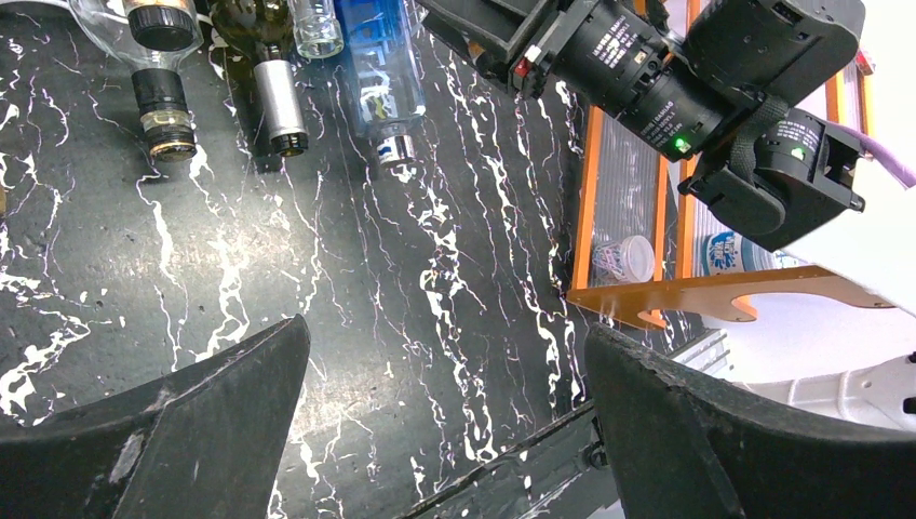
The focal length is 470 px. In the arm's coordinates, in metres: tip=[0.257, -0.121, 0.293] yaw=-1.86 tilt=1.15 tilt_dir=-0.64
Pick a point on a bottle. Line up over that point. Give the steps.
Bottle: at (386, 91)
Where the gripper would land: (234, 329)
Error right in the picture: about 0.094 m
Error up in the picture: about 0.204 m
Picture right, in the arm's axes = (cos(yaw), sin(yaw)) = (cos(-1.86), sin(-1.86)) = (-0.285, -0.958)
Picture up, in the arm's axes = (-sin(yaw), cos(yaw)) = (0.958, -0.285)
Move = error right * picture right + error up * picture up = 0.094 * (-0.285, -0.958) + 0.204 * (0.958, -0.285) = (0.169, -0.148) m
Goal = tip + move = (0.257, -0.121) + (0.169, -0.148) = (0.426, -0.269) m
Distance to move = sqrt(0.169^2 + (-0.148)^2) = 0.225 m
Lined up already (within 0.02 m)? 0.225 >= 0.02, so no
